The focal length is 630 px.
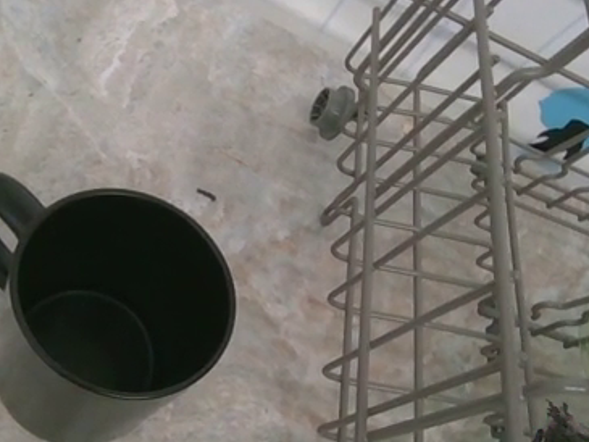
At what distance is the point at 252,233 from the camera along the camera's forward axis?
37.5 centimetres

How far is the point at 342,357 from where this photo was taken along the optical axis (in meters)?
0.352

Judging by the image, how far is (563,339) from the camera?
0.408 metres

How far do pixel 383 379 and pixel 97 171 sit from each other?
201 millimetres

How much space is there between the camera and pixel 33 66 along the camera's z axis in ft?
1.173

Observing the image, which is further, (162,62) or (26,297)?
(162,62)

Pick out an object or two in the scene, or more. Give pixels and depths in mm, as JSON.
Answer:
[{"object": "rack", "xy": [417, 336], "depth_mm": 384}, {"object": "black mug", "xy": [110, 312], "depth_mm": 303}]

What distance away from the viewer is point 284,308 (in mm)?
361

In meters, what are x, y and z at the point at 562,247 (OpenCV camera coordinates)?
(0.202, 0.021, 0.505)

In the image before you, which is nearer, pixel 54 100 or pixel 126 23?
pixel 54 100

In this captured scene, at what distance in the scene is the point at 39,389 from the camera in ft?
0.705

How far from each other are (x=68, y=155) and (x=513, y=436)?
0.263m

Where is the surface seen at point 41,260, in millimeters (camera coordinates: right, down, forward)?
(-100, 16, 241)

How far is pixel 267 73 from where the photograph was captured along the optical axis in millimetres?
446

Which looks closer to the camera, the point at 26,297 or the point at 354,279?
the point at 26,297

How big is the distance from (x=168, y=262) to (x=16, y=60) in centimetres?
18.0

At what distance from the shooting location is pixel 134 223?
0.822 feet

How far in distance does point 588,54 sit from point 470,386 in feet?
0.913
